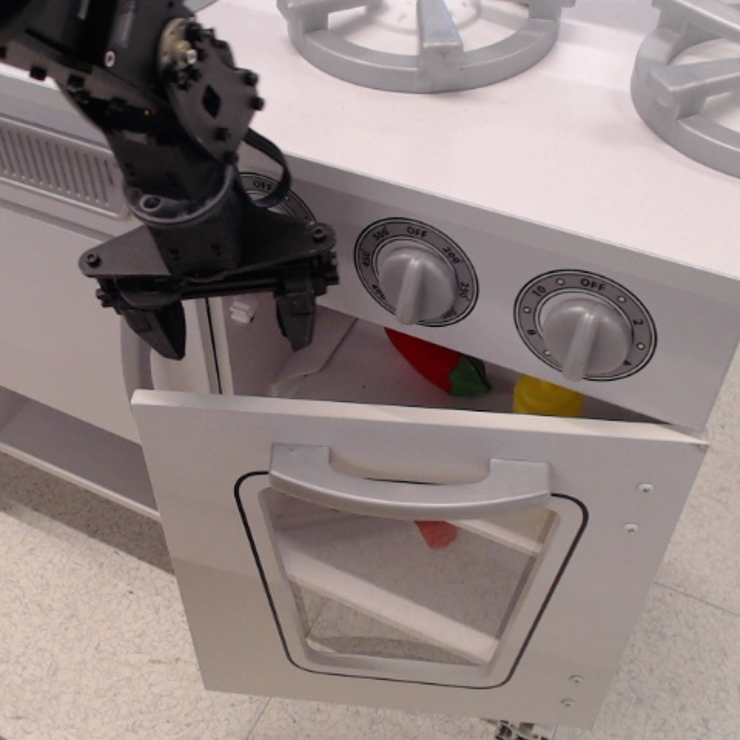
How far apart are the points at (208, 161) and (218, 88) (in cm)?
2.9
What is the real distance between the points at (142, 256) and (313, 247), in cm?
6.9
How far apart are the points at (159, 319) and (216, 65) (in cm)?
13.2
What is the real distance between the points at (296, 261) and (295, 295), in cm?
1.4
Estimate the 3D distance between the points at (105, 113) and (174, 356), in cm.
14.0
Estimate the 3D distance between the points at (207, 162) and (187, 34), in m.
0.054
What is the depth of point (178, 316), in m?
0.430
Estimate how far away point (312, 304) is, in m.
0.386
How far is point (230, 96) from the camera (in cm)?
30.8
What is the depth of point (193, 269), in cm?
36.6
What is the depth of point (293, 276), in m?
0.379
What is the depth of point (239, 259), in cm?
36.8
